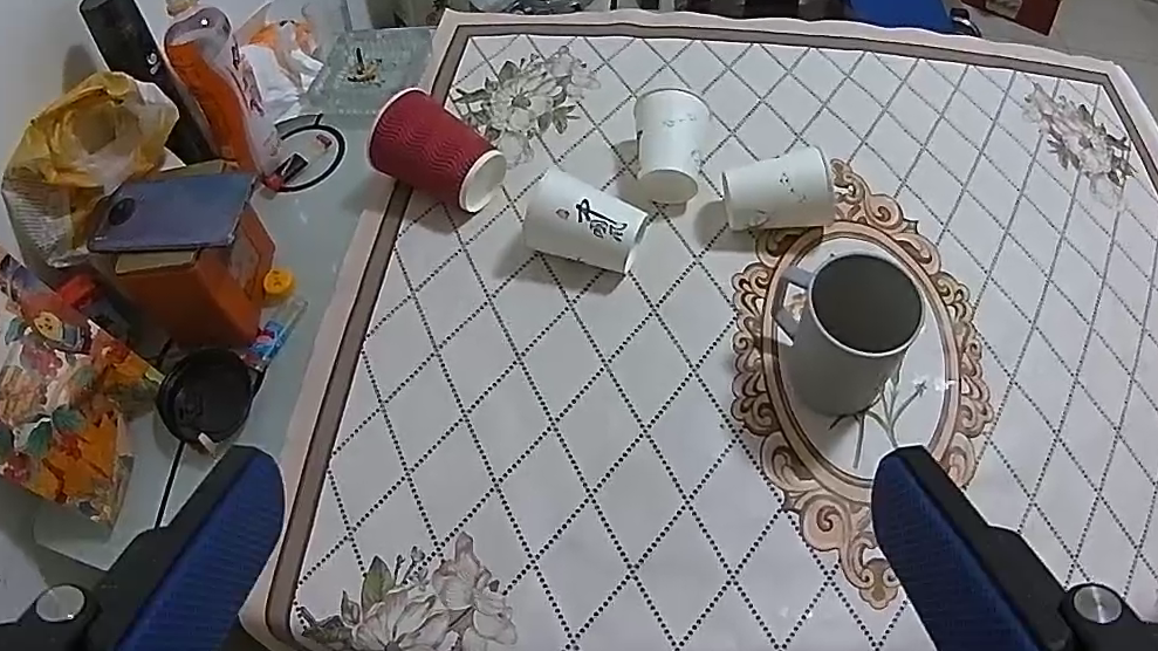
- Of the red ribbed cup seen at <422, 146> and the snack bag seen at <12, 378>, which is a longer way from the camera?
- The red ribbed cup
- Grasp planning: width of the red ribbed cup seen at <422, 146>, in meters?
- 0.071 metres
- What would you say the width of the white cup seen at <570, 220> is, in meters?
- 0.059 metres
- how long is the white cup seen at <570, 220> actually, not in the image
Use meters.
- 0.094 metres
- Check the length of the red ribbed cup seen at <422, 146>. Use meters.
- 0.126 metres
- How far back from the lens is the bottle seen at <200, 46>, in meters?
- 0.579 metres
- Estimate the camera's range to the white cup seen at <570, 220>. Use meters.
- 0.571 metres
